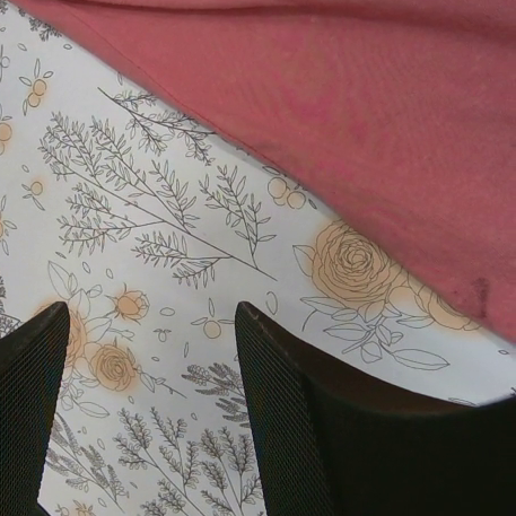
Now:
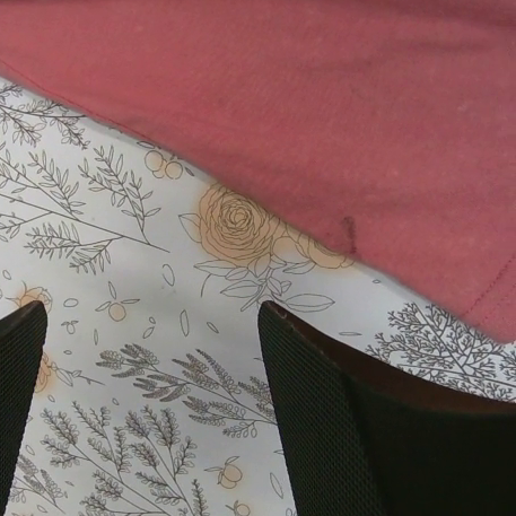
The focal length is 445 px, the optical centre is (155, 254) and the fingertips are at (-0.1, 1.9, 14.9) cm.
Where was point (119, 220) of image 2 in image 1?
[230, 240]
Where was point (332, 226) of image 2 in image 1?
[462, 285]
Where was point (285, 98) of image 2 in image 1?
[432, 144]
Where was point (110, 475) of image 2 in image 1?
[174, 487]
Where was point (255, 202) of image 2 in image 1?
[378, 246]
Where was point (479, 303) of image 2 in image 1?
out of view
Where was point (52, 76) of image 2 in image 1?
[189, 91]
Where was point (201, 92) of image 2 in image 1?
[341, 126]
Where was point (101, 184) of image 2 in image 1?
[218, 202]
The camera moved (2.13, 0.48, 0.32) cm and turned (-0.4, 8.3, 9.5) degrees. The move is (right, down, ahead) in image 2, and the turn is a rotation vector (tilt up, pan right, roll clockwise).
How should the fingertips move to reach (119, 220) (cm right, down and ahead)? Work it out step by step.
Same point in image 1: (230, 240)
Lens distortion: small
Without the rotation = (230, 240) rotated by (0.4, -8.3, -9.5) degrees = (162, 230)
Shift in x = 162 - 119 = 43 px
Pixels from centre = 162 - 155 = 7 px
Depth = (focal length * move right - pixels from centre * move ahead) / shift = (445 * 2.13 - 7 * 0.32) / 43 = (947.85 - 2.24) / 43 = 945.61 / 43 = 22.0 cm
Right of the camera = (x - centre x) * depth / focal length = (119 - 155) * 22.0 / 445 = -1.8 cm
Down from the camera = (y - centre y) * depth / focal length = (220 - 254) * 22.0 / 445 = -1.7 cm
From the fingertips = (right, down, depth) - fingertips = (-1.8, -1.7, 22.0) - (-0.1, 1.9, 14.9) = (-1.7, -3.6, 7.1) cm
Would the fingertips close on that exact spot? no
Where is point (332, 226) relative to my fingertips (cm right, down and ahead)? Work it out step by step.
Same point in image 1: (462, 285)
Lens distortion: small
Without the rotation = (462, 285) rotated by (0.4, -8.3, -9.5) degrees = (376, 238)
Shift in x = 376 - 332 = 44 px
Pixels from centre = 376 - 155 = 221 px
Depth = (focal length * move right - pixels from centre * move ahead) / shift = (445 * 2.13 - 221 * 0.32) / 44 = (947.85 - 70.72) / 44 = 877.13 / 44 = 19.9 cm
Right of the camera = (x - centre x) * depth / focal length = (332 - 155) * 19.9 / 445 = 7.9 cm
Down from the camera = (y - centre y) * depth / focal length = (226 - 254) * 19.9 / 445 = -1.3 cm
From the fingertips = (right, down, depth) - fingertips = (7.9, -1.3, 19.9) - (-0.1, 1.9, 14.9) = (8.0, -3.2, 5.0) cm
Would the fingertips close on that exact spot? no
